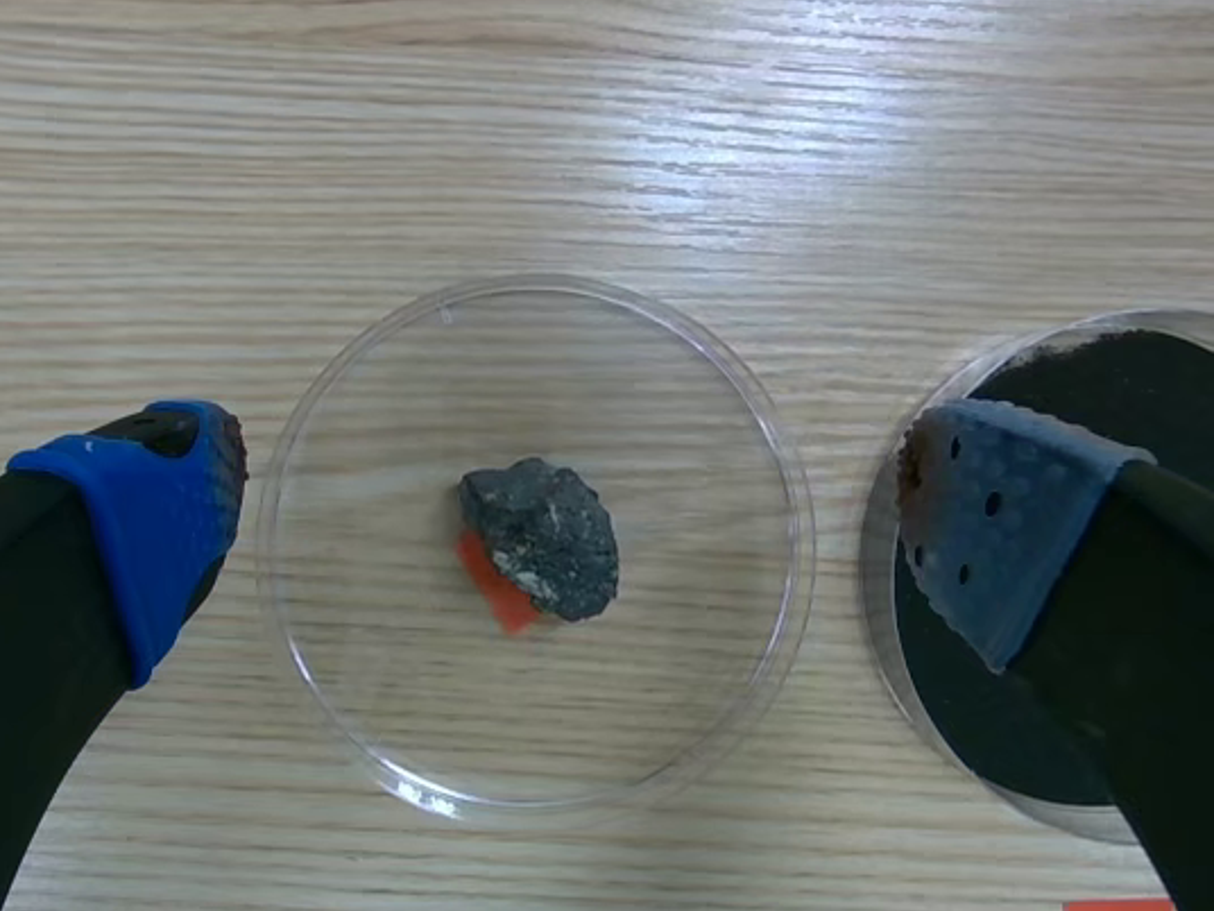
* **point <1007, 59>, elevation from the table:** 0 centimeters
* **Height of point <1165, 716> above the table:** 8 centimeters
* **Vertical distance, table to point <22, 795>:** 8 centimeters
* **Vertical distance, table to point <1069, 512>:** 8 centimeters
